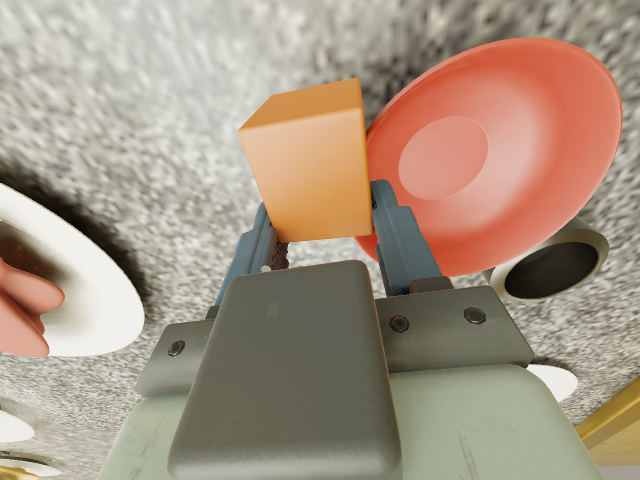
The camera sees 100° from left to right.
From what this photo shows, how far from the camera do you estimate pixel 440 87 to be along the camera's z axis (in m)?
0.188

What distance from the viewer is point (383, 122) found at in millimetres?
197

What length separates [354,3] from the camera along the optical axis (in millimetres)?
174

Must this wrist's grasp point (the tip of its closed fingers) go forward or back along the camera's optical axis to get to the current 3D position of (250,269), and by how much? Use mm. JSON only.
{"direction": "back", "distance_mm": 48}

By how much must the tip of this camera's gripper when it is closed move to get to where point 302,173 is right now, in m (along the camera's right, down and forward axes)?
(-0.011, -0.011, -0.044)

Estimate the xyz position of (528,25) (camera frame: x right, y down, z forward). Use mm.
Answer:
(141, -145, 180)

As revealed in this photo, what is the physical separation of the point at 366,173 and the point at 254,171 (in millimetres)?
48

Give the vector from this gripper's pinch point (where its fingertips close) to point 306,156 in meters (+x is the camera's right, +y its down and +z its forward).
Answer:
(-0.009, -0.016, -0.049)

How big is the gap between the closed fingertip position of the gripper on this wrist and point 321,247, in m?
0.154

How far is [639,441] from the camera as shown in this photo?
3.888 m

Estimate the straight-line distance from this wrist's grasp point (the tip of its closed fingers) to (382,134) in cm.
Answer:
9.4

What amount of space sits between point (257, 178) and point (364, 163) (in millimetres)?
46

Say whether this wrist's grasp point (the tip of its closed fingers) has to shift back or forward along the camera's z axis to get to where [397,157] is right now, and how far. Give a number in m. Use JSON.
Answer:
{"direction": "forward", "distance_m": 0.074}

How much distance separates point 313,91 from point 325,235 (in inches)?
2.83

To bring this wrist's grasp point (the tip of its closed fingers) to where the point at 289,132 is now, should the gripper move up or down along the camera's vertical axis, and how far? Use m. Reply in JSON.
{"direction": "up", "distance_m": 0.024}

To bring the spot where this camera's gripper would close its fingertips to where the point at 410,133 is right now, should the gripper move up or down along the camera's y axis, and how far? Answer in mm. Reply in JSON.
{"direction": "up", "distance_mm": 69}

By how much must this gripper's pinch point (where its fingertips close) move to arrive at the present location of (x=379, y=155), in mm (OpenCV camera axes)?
(46, -53, 65)

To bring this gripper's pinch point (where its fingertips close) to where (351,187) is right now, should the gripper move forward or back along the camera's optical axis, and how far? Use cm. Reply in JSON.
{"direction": "back", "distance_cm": 4.2}

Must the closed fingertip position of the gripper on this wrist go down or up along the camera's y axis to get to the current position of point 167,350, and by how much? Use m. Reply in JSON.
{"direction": "down", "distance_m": 0.048}

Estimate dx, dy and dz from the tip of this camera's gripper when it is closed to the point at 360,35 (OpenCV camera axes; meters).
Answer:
(0.024, -0.124, 0.027)
